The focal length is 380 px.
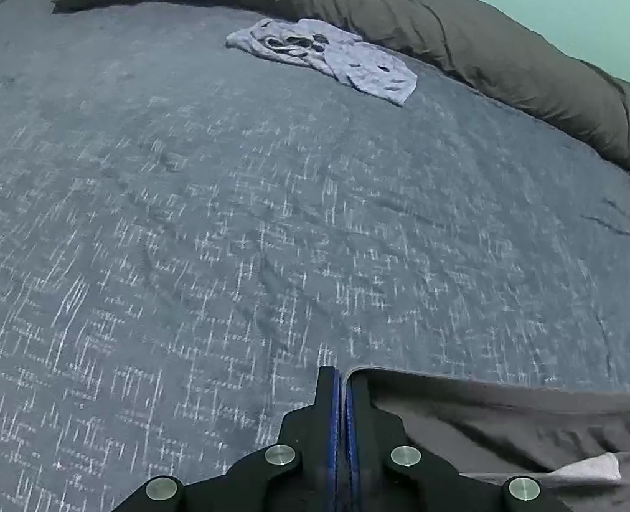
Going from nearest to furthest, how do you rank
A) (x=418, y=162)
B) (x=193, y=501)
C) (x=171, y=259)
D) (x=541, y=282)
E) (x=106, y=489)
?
(x=193, y=501)
(x=106, y=489)
(x=171, y=259)
(x=541, y=282)
(x=418, y=162)

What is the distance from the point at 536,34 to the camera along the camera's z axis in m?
0.750

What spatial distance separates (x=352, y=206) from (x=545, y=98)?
679 millimetres

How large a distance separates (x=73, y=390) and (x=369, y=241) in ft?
0.670

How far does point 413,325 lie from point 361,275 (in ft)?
0.148

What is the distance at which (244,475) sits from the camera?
6.8 centimetres

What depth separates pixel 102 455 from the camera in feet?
0.422

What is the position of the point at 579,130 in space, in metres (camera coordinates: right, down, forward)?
(0.599, -0.300, 0.696)

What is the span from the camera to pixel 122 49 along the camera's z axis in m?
0.402

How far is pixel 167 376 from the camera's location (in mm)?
160

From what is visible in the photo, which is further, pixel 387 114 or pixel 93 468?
pixel 387 114

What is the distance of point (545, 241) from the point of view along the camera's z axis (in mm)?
351

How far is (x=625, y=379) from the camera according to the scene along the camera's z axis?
0.796 ft

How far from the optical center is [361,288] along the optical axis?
232 millimetres

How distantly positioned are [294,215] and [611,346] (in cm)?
30.3

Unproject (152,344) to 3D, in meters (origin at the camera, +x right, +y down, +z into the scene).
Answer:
(-0.078, 0.041, 0.168)

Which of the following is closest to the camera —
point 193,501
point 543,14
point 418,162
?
point 193,501

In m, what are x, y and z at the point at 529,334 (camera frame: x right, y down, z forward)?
(0.157, 0.057, 0.247)

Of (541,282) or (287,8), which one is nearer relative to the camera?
(541,282)

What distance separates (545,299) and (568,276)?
68 millimetres

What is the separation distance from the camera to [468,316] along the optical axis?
242 mm

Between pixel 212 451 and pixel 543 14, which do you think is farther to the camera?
pixel 543 14

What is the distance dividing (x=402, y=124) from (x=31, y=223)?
1.285 ft
